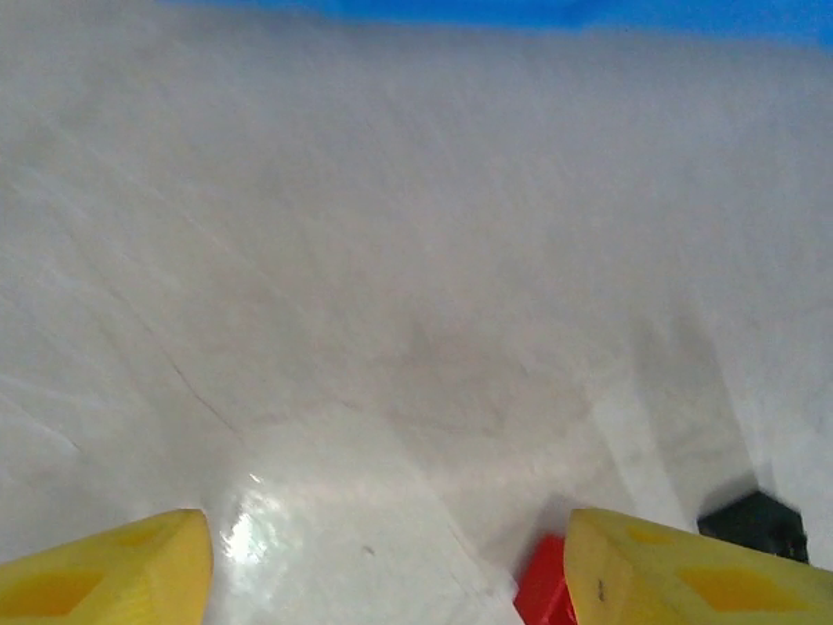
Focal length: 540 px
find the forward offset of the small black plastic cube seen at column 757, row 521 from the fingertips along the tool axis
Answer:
Roughly 9.1 centimeters.
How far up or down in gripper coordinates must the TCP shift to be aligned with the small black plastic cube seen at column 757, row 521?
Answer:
8.9 centimeters down.
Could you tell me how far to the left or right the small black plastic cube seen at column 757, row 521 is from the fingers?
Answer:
14.9 centimeters right.
